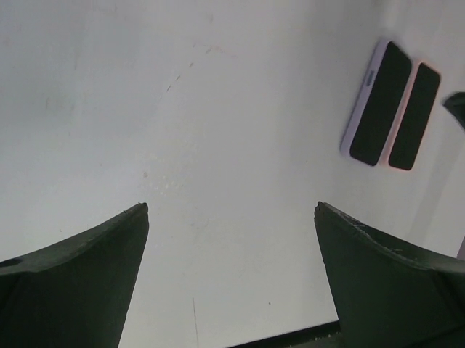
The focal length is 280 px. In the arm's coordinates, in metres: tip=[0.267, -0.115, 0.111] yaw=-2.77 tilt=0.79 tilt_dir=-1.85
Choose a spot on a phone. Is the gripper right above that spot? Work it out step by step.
Phone: at (389, 68)
Where the gripper would land: (167, 166)
Error right in the image ≈ 0.283 m
Error up in the image ≈ 0.087 m
Image right, in the arm's axes = (cos(yaw), sin(yaw)) = (cos(-2.77), sin(-2.77)) = (-0.932, -0.363)
Image up, in the arm's axes = (-sin(yaw), cos(yaw)) = (0.363, -0.932)
Move = error right * image right + error up * image up = 0.283 * (-0.932, -0.363) + 0.087 * (0.363, -0.932) = (-0.232, -0.184) m
Goal = tip + move = (0.267, -0.115) + (-0.232, -0.184) = (0.035, -0.299) m
Distance to move = sqrt((-0.232)^2 + (-0.184)^2) = 0.296 m
Lined up (within 0.02 m)? 0.296 >= 0.02, so no
